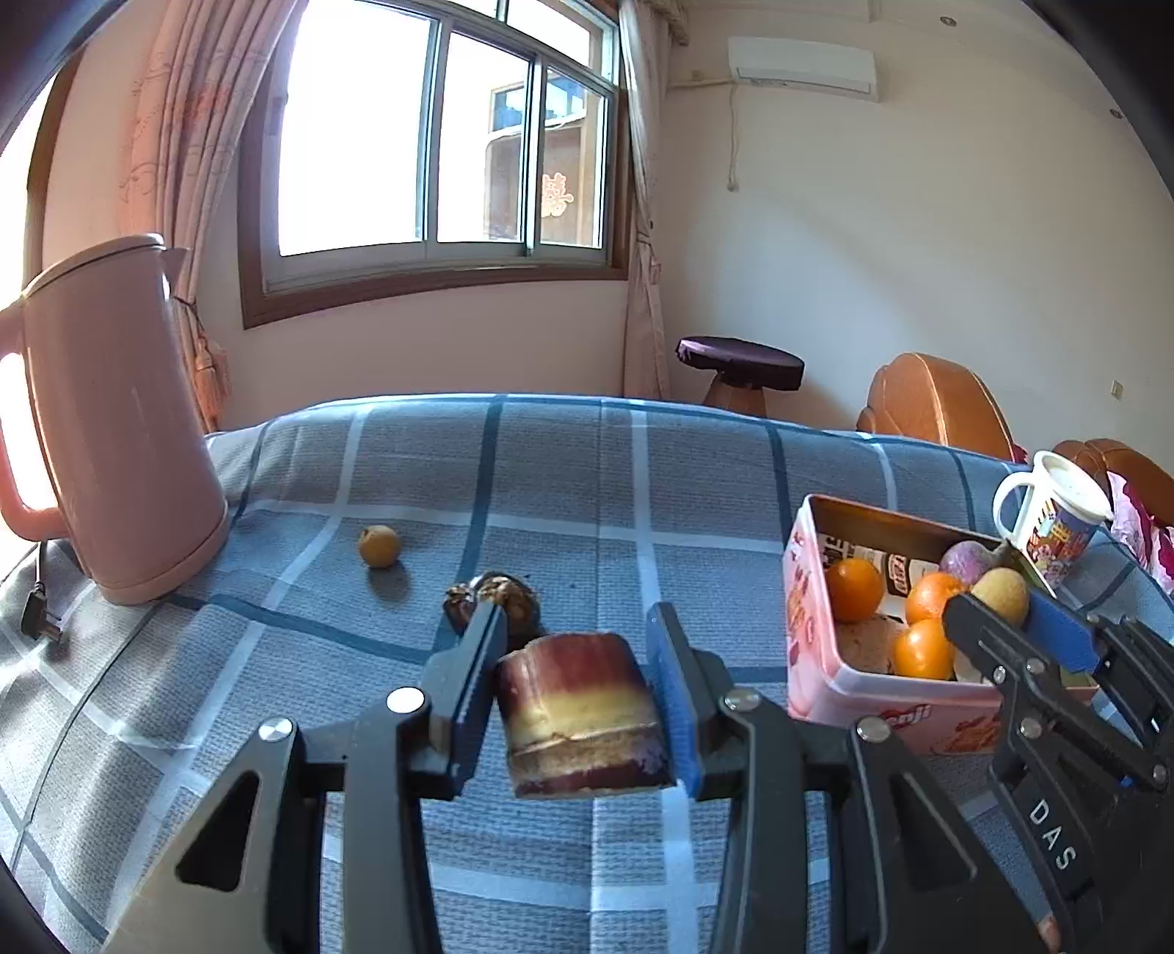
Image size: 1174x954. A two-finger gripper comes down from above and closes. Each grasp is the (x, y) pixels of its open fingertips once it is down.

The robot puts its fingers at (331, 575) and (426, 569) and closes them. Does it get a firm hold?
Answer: No

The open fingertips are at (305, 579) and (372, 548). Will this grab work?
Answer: No

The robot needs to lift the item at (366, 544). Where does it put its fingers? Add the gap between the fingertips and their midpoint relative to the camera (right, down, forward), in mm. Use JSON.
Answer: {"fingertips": [[346, 567], [413, 537]], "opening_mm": 47, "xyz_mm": [-116, 30, 251]}

